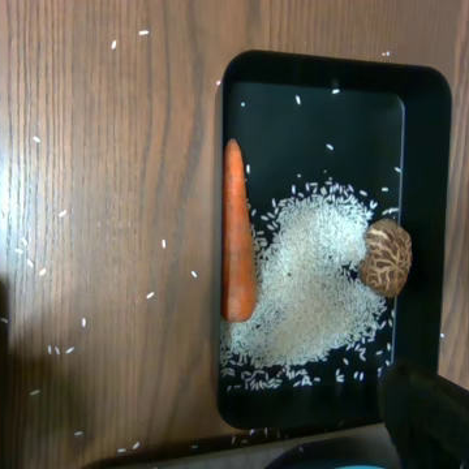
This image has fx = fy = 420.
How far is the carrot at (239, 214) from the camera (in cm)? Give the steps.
Real size ≈ 12.7 cm
Edges: (238, 321), (240, 150)
Size in pixels = √((240 - 238)² + (321 - 150)²) = 171 px
Depth = focal length × real size / size in pixels = 420 × 12.7 / 171 = 31.2 cm
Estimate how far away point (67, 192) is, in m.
0.306
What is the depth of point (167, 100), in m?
0.316
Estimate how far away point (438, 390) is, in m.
0.076
